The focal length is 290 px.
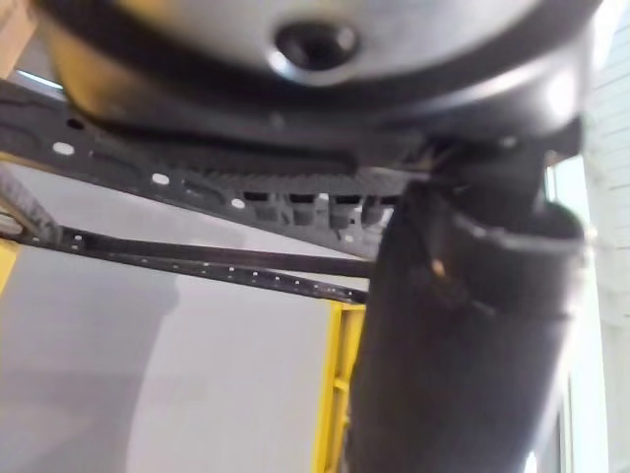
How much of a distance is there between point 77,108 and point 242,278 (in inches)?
24.97

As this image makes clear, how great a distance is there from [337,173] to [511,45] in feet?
0.113

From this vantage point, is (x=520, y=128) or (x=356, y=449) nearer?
(x=520, y=128)

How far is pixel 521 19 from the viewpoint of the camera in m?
0.042

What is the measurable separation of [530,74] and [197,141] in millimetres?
57

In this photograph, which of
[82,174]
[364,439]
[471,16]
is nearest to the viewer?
[471,16]

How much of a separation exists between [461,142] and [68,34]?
0.206ft

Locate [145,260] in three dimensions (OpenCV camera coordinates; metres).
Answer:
(-0.368, 0.013, 0.587)

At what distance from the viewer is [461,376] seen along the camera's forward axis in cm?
5.3

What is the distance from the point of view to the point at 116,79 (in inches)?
1.78

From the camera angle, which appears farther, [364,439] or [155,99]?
[364,439]

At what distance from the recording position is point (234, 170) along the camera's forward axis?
6.1 cm

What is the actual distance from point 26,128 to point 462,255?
250mm

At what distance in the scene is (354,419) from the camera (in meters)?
0.071

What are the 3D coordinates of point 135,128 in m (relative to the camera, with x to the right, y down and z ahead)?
(-0.034, -0.022, 0.051)

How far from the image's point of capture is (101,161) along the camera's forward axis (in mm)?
193

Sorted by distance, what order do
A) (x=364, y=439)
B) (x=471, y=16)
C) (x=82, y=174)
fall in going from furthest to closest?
(x=82, y=174)
(x=364, y=439)
(x=471, y=16)

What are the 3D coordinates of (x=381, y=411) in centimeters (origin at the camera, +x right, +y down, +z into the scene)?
(1.1, 3.4, 6.3)

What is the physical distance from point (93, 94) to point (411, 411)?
79 millimetres

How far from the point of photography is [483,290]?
5.0 cm

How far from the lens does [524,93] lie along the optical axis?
47 millimetres

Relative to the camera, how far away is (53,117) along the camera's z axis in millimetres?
170

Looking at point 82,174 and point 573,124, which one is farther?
point 82,174
